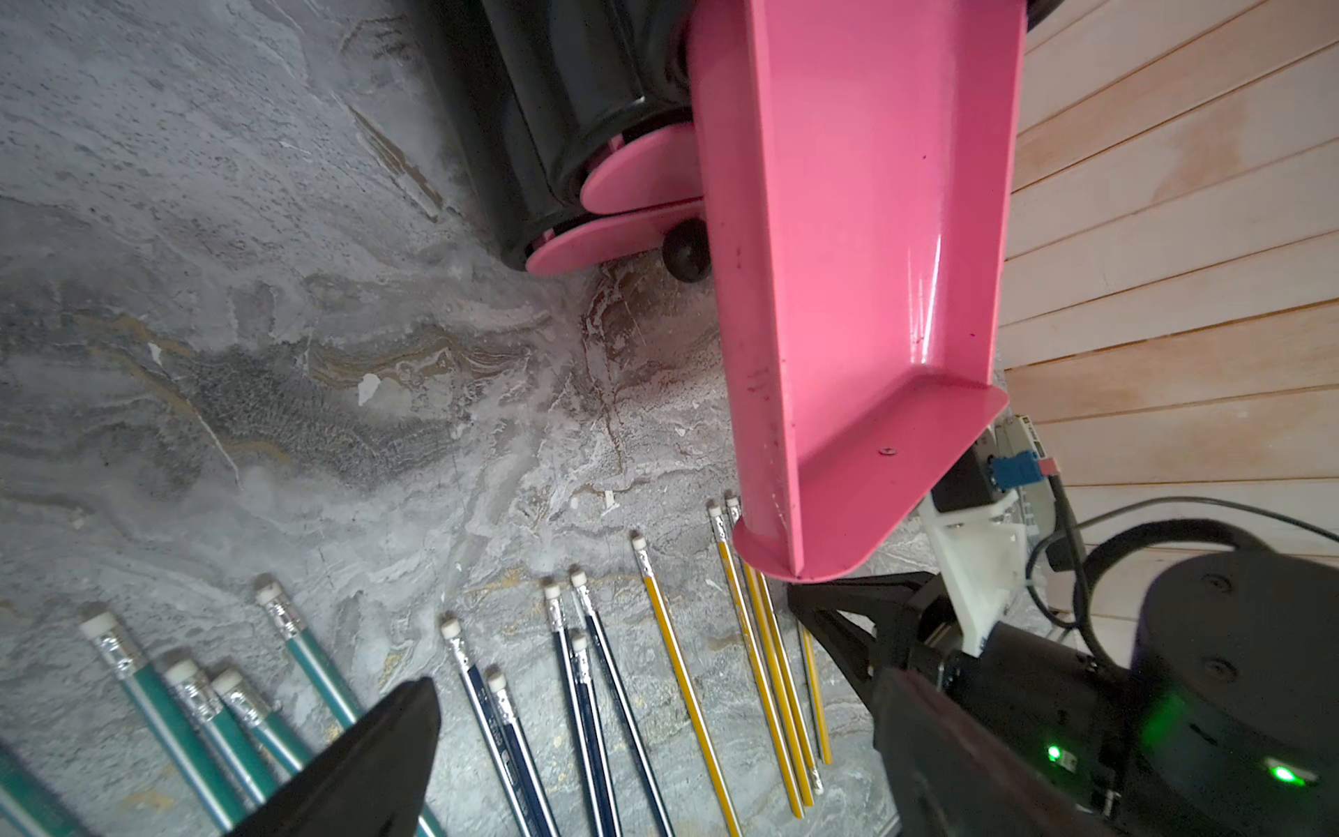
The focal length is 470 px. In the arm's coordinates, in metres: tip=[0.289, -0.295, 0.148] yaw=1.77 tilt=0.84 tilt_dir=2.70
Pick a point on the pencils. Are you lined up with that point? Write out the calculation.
Pencils: pixel (580, 688)
Going straight down, the gripper lands at: (490, 596)
Offset right in the picture: about 0.042 m
Offset up in the picture: about -0.042 m
Picture right, in the arm's axes = (cos(yaw), sin(yaw)) = (cos(1.77), sin(1.77)) = (-0.198, 0.980)
Picture up, in the arm's axes = (-sin(yaw), cos(yaw)) = (-0.980, -0.198)
Move = offset right * picture right + offset up * picture up = 0.042 * (-0.198, 0.980) + (-0.042) * (-0.980, -0.198) = (0.033, 0.049) m
New position = tip + move = (0.289, -0.295) + (0.033, 0.049) = (0.322, -0.246) m
Distance to move = sqrt(0.033^2 + 0.049^2) = 0.059 m
Lined up (within 0.02 m)? 0.059 >= 0.02, so no
